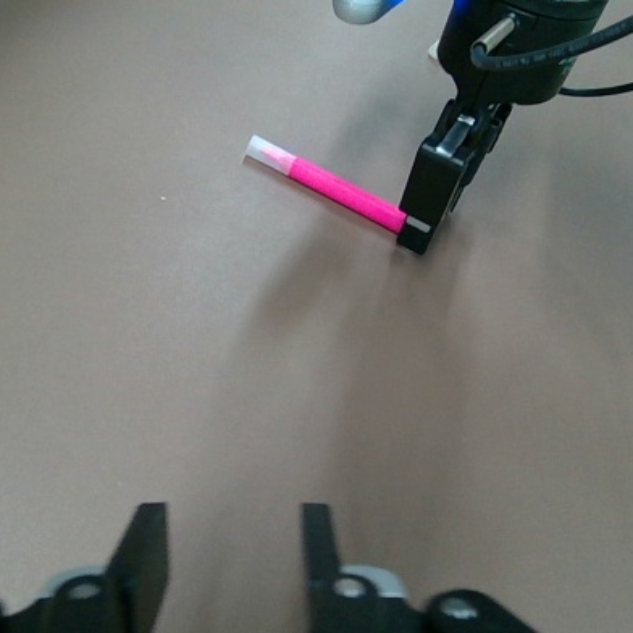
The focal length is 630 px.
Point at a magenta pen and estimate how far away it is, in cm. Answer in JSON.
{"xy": [335, 194], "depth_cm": 44.4}
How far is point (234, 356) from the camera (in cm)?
36.6
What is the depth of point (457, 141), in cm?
35.4
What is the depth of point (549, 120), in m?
0.579
